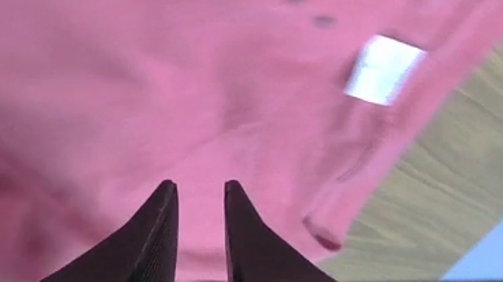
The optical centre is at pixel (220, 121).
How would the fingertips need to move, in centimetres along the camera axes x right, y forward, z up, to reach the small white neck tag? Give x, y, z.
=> (7.1, 5.8, 4.3)
